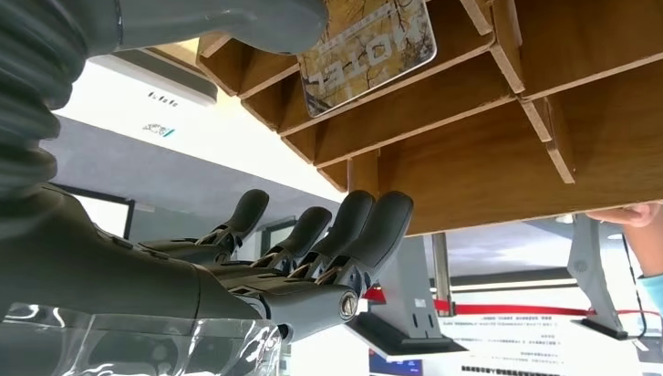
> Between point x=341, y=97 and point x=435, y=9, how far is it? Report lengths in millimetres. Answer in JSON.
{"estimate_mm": 48}
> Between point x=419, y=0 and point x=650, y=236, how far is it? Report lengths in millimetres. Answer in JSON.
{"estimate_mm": 775}
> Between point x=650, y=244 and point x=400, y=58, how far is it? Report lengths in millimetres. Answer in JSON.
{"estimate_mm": 773}
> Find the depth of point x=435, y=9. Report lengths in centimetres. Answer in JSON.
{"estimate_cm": 14.1}
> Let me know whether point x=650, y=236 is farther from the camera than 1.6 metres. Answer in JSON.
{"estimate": false}
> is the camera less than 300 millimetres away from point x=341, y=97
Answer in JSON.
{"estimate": true}
